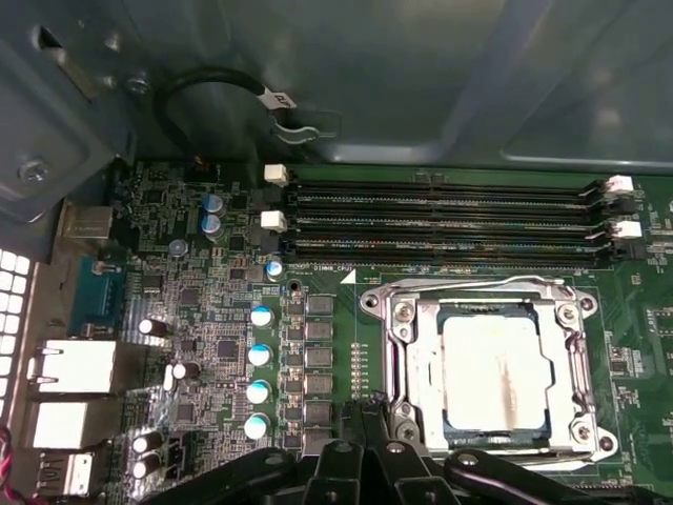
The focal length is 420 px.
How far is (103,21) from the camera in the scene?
11.1cm

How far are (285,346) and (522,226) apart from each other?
0.117 meters

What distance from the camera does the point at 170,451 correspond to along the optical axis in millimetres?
150

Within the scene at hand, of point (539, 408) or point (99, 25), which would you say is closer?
point (99, 25)

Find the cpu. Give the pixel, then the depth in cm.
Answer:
[494,372], 16.4 cm

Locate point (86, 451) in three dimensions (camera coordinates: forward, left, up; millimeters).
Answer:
(143, 86, -67)

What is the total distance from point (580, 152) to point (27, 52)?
0.660ft

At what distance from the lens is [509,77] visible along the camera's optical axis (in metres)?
0.138

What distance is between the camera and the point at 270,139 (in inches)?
6.92

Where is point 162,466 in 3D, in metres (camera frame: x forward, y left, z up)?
(0.149, 0.062, -0.075)

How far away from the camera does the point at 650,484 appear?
0.540 ft

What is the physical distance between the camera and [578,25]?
0.381 feet

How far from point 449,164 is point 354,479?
14.8cm

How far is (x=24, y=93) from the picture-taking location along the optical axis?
0.325 feet

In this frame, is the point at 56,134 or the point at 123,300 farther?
the point at 123,300

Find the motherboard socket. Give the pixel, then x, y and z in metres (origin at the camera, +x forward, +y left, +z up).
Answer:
(399, 348), at (0.168, -0.026, -0.036)

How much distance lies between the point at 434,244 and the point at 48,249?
14.9cm

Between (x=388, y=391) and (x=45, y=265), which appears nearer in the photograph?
(x=45, y=265)

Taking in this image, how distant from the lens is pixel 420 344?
0.168 metres
